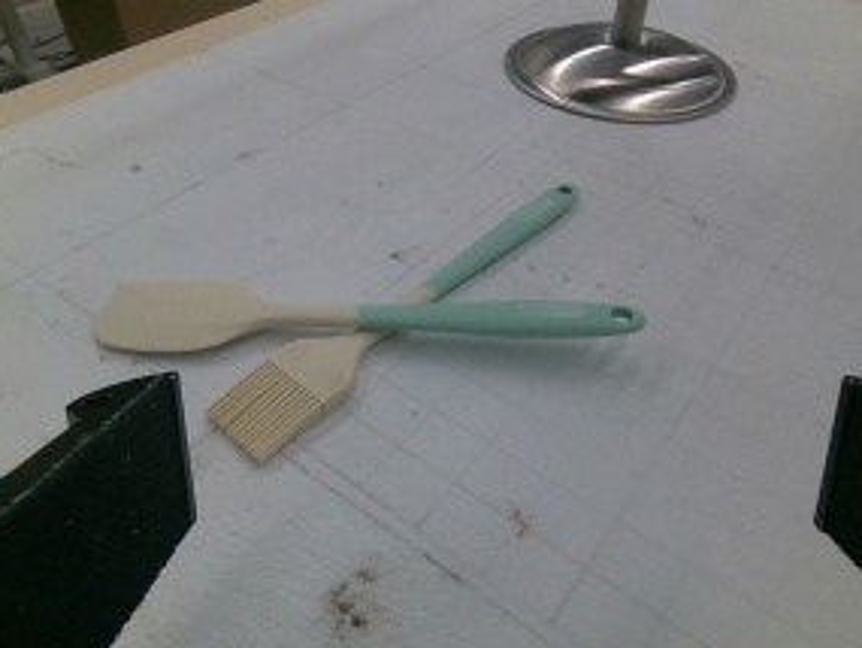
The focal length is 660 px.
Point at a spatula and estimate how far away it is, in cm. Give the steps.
Location: (158, 316)
Edges: (98, 317), (642, 317)
Size in pixels = 642 − 98 = 544 px
Real size ≈ 21.1 cm
Distance = focal length × real size ÷ size in pixels = 660 × 21.1 ÷ 544 = 25.6 cm
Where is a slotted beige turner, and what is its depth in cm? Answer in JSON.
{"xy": [297, 386], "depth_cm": 23.0}
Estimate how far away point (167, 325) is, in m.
0.26
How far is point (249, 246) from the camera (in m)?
0.29
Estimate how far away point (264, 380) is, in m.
0.23
